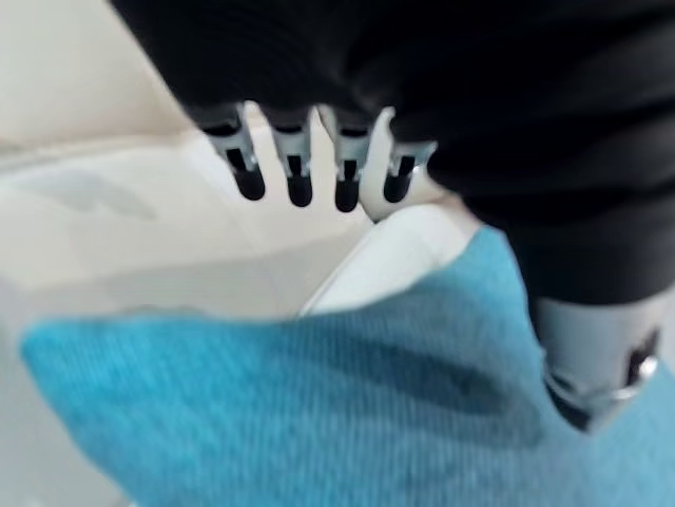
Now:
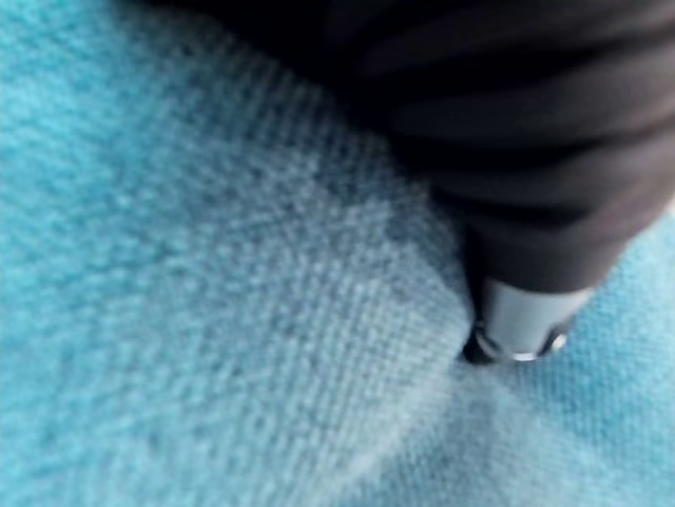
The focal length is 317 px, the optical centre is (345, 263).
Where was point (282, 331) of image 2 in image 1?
out of view
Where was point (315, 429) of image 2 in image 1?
out of view
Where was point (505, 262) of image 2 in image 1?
on the gripper
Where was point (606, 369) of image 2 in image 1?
out of view
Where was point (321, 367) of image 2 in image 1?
out of view
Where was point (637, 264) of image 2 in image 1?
out of view
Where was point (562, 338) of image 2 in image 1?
on the gripper
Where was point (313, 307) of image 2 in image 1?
out of view
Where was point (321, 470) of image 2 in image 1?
out of view
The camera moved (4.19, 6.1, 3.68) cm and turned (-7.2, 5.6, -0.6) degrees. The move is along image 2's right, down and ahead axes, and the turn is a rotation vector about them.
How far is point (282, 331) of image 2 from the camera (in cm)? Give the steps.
In image 1: out of view, so can't triangulate
Estimated depth ≈ 5.9 cm
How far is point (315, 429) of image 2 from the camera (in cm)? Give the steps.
In image 1: out of view, so can't triangulate
Estimated depth ≈ 6.3 cm
